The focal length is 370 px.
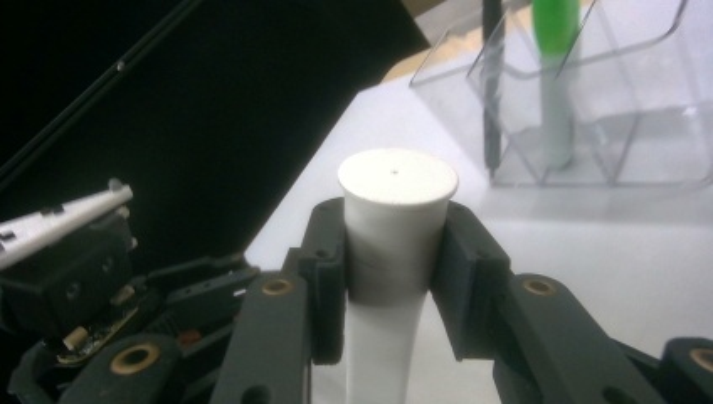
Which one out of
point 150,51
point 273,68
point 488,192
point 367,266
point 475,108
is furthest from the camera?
point 273,68

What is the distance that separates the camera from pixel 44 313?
15.0 centimetres

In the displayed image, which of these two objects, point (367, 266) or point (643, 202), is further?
point (643, 202)

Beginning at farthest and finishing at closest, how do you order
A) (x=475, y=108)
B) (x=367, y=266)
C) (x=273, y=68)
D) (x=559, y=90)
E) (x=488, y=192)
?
1. (x=273, y=68)
2. (x=488, y=192)
3. (x=475, y=108)
4. (x=559, y=90)
5. (x=367, y=266)

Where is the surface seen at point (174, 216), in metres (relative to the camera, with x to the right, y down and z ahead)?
(-0.544, 0.043, 1.090)

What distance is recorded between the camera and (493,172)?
25.6 cm

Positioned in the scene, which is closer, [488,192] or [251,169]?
[488,192]

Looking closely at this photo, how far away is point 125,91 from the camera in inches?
40.26

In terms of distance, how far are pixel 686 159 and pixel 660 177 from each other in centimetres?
1.8

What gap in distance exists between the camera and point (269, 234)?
19.61 inches

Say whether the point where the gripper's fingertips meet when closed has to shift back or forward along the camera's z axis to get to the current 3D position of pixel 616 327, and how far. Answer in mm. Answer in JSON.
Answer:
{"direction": "forward", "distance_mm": 49}

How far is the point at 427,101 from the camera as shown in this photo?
227 mm

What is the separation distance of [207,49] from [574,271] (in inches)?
47.85

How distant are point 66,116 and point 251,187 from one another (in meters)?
0.518

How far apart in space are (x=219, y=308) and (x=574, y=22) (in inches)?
8.87

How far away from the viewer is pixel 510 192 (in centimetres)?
25.5

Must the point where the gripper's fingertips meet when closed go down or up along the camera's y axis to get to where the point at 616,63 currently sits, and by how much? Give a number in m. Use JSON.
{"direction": "up", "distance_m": 0.063}

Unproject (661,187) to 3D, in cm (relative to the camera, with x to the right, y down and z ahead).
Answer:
(15.7, -0.7, 18.6)

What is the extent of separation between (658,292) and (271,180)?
1.165m

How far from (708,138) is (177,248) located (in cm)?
118.0

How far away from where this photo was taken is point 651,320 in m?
0.154

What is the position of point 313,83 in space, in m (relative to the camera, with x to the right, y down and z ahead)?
(-0.151, -0.424, 1.307)

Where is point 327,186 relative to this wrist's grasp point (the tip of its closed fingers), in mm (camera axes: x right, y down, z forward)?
(-46, -27, 359)

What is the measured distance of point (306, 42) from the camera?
50.85 inches

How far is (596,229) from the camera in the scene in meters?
0.196

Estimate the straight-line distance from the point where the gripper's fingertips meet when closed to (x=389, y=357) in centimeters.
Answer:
3.8

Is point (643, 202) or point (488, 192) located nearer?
point (643, 202)
